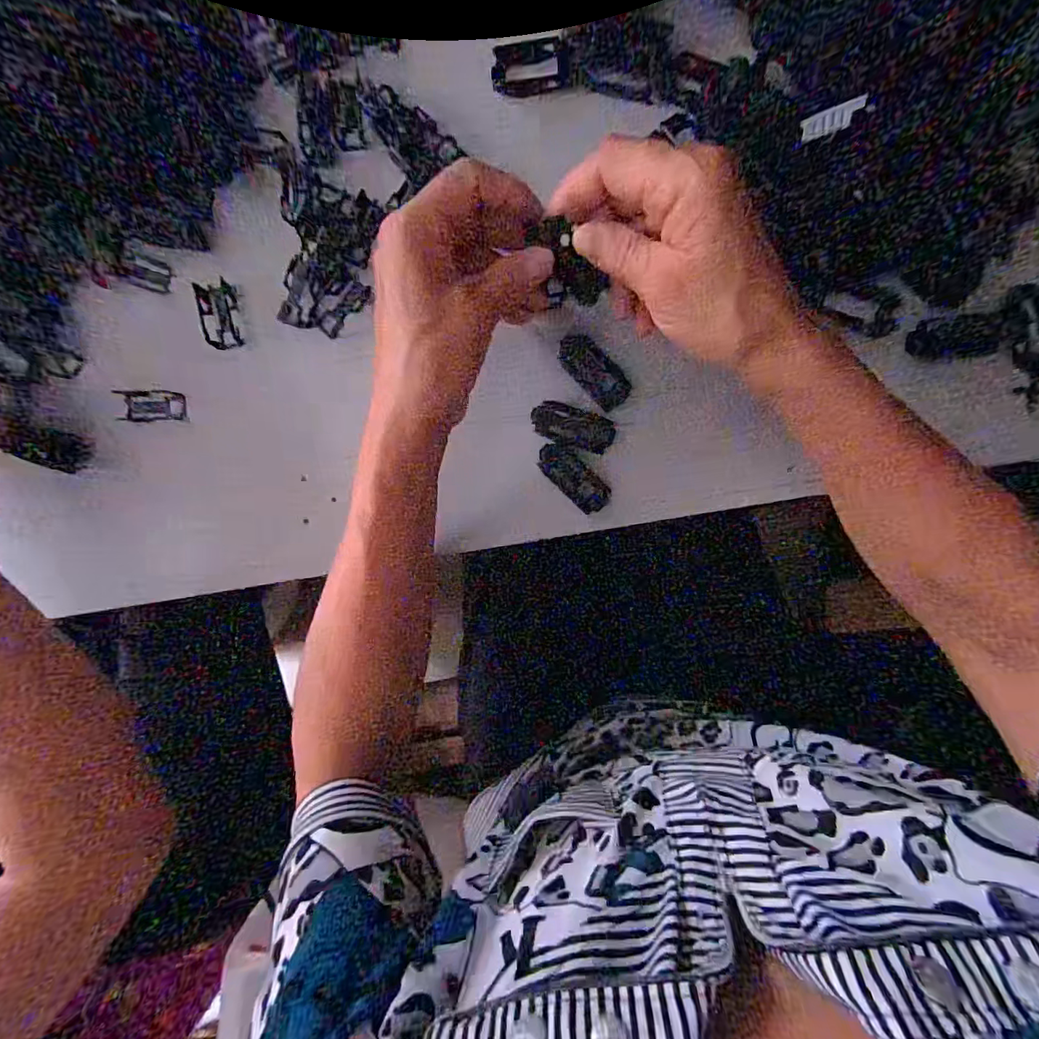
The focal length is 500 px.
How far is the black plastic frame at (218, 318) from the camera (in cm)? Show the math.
Endpoints: (220, 277), (233, 349)
Actual size ≈ 4.7 cm
Size in the image = √((233 - 220)² + (349 - 277)²) = 73 px
Depth = focal length · actual size / size in the image = 500 · 4.7 / 73 = 32.2 cm
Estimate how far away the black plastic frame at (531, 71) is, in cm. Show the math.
Endpoints: (490, 70), (570, 70)
Actual size ≈ 4.7 cm
Size in the image = 570 - 490 = 80 px
Depth = focal length · actual size / size in the image = 500 · 4.7 / 80 = 29.4 cm
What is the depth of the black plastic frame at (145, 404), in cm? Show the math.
Endpoints: (115, 395), (184, 395)
Actual size ≈ 4.6 cm
Size in the image = 184 - 115 = 69 px
Depth = focal length · actual size / size in the image = 500 · 4.6 / 69 = 33.3 cm
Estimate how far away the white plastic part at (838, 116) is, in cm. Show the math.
Endpoints: (801, 134), (866, 107)
Actual size ≈ 3.7 cm
Size in the image = √((866 - 801)² + (134 - 107)²) = 70 px
Depth = focal length · actual size / size in the image = 500 · 3.7 / 70 = 26.4 cm
